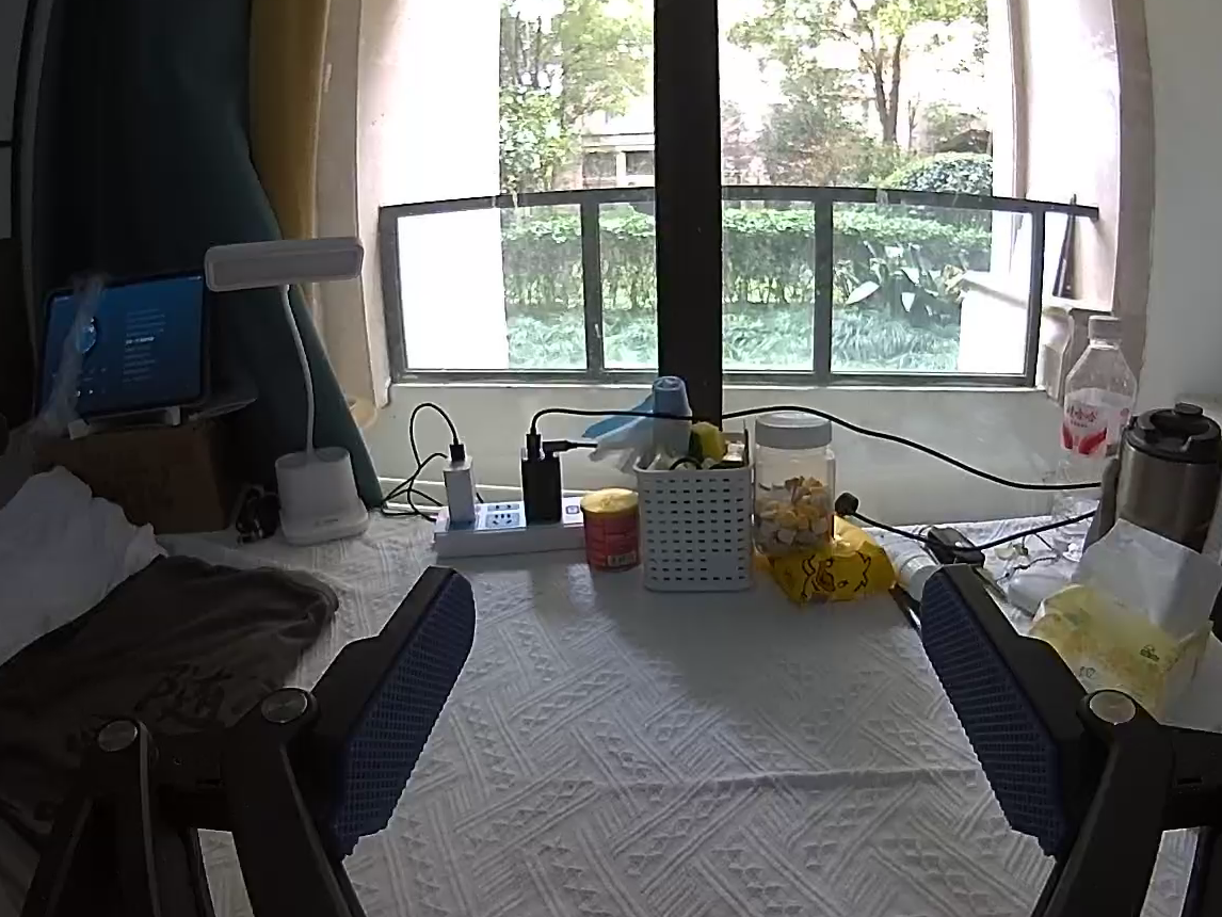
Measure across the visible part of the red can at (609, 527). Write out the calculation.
Actual size ≈ 7.6 cm
Opposite edges: (608, 487), (612, 570)
Size in pixels = √((612 - 608)² + (570 - 487)²) = 83 px
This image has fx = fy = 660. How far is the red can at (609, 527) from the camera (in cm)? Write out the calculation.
Distance = focal length · actual size / size in pixels = 660 · 7.6 / 83 = 60.4 cm
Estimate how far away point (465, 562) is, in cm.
57.8
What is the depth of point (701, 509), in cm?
52.0
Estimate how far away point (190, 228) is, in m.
0.543
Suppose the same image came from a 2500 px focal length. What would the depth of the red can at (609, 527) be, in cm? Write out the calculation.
Distance = focal length · actual size / size in pixels = 2500 · 7.6 / 83 = 228.9 cm
